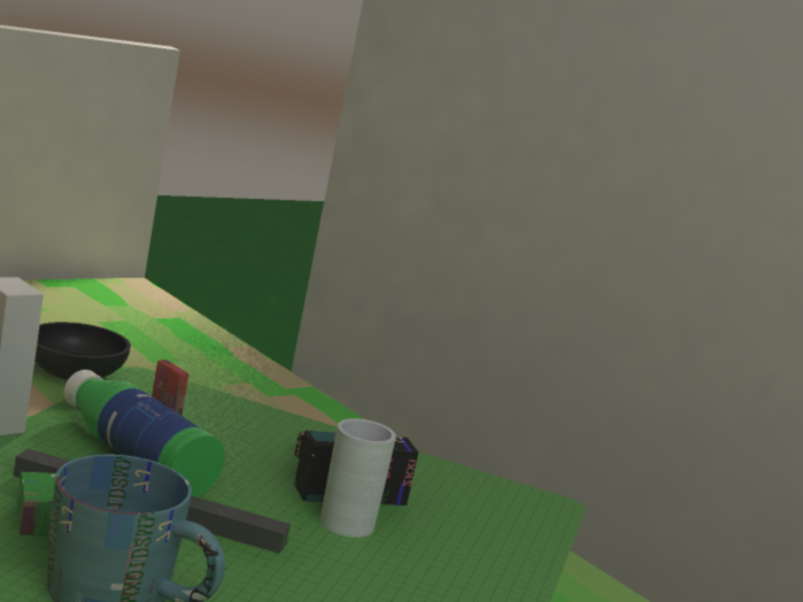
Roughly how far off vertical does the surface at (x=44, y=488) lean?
90°
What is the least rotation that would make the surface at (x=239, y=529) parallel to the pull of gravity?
0°
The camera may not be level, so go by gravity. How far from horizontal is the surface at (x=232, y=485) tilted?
0°
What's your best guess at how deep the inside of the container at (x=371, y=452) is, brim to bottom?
0.066m
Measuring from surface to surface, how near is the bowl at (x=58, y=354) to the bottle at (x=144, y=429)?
0.043m
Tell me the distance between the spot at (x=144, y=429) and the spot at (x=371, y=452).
0.164m
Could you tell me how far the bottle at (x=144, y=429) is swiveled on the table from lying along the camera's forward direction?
49°
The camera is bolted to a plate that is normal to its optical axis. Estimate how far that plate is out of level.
75°
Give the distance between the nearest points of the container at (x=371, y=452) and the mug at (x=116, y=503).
0.144m
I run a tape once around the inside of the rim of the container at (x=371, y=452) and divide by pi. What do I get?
0.036m
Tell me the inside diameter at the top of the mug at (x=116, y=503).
0.074m
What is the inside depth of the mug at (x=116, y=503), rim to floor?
0.067m
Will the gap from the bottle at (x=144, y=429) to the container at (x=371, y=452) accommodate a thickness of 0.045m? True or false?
true
